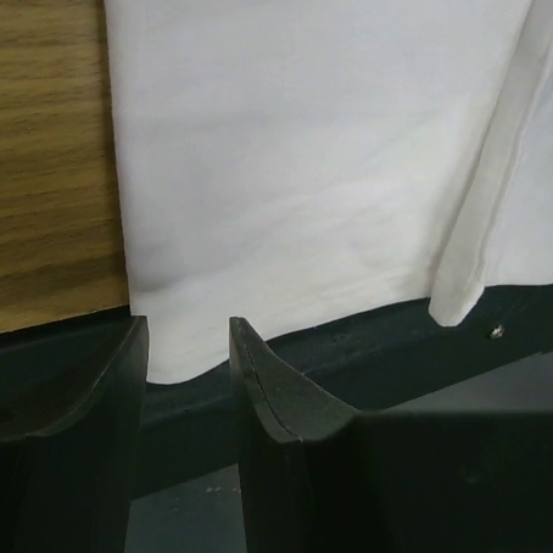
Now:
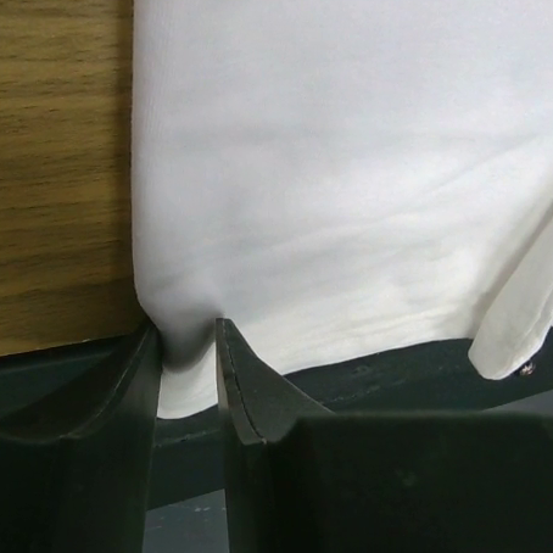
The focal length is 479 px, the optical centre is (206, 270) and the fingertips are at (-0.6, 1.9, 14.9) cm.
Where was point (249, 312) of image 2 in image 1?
[225, 277]
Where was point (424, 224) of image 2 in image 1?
[366, 192]
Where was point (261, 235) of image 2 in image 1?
[226, 208]
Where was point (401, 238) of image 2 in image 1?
[346, 205]
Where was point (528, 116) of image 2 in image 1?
[433, 95]
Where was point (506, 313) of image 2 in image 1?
[452, 267]
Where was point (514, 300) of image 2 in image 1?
[456, 254]
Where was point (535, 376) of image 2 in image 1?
[508, 341]
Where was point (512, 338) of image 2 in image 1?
[459, 287]
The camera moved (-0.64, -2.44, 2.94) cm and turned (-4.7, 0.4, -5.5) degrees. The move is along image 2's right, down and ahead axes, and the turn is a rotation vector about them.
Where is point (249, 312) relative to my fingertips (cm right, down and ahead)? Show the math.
Match in image 1: (225, 277)
Lens distortion: small
Corrected for the turn = (225, 277) rotated by (4.7, -0.4, 5.5) degrees = (223, 239)
Parallax in y = 239 − 312 = -73 px
Pixels from centre = 239 − 270 = -31 px
Depth = (focal length × move down − pixels from centre × move ahead) / parallax = (479 × (-2.44) − (-31) × 2.94) / (-73) = (-1168.76 − (-91.14)) / (-73) = -1077.62 / (-73) = 14.8 cm
Right of the camera = (x − centre x) × depth / focal length = (249 − 206) × 14.8 / 479 = 1.3 cm
Down from the camera = (y − centre y) × depth / focal length = (312 − 270) × 14.8 / 479 = 1.3 cm
From the fingertips = (right, down, depth) − fingertips = (1.3, 1.3, 14.8) − (-0.6, 1.9, 14.9) = (1.9, -0.6, -0.1) cm
Between the fingers? yes
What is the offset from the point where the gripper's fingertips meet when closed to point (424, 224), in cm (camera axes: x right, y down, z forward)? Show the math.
Match in image 1: (366, 192)
Lens distortion: small
Corrected for the turn = (366, 192) rotated by (4.7, -0.4, 5.5) degrees = (373, 167)
Parallax in y = 167 − 224 = -57 px
Pixels from centre = 167 − 270 = -103 px
Depth = (focal length × move down − pixels from centre × move ahead) / parallax = (479 × (-2.44) − (-103) × 2.94) / (-57) = (-1168.76 − (-302.82)) / (-57) = -865.94 / (-57) = 15.2 cm
Right of the camera = (x − centre x) × depth / focal length = (424 − 206) × 15.2 / 479 = 6.9 cm
Down from the camera = (y − centre y) × depth / focal length = (224 − 270) × 15.2 / 479 = -1.5 cm
From the fingertips = (right, down, depth) − fingertips = (6.9, -1.5, 15.2) − (-0.6, 1.9, 14.9) = (7.5, -3.4, 0.3) cm
Between the fingers? no
